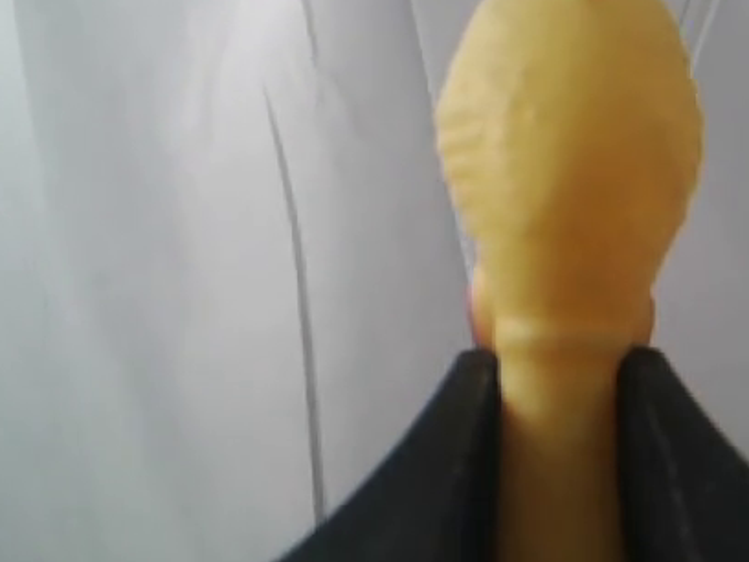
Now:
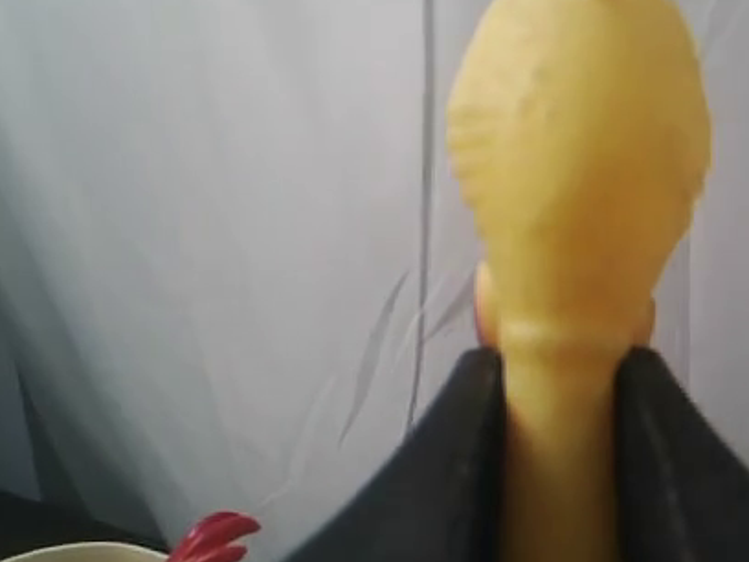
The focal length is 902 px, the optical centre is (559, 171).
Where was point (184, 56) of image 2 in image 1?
[81, 519]
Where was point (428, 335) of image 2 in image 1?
out of view
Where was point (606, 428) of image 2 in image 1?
on the gripper
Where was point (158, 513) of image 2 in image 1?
out of view
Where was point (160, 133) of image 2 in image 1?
out of view
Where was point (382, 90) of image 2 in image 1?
[281, 522]
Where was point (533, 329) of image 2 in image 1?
moved
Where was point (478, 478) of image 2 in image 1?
on the gripper
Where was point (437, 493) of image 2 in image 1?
on the gripper
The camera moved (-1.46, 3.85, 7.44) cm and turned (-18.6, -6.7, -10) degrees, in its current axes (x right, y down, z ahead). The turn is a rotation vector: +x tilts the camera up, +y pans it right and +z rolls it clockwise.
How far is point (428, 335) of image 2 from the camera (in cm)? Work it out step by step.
Same point in image 1: out of view, so can't triangulate
Depth by eye ≈ 48.6 cm
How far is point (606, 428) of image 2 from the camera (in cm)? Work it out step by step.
Same point in image 1: it moves with the camera, so can't triangulate
Depth by eye ≈ 10.3 cm
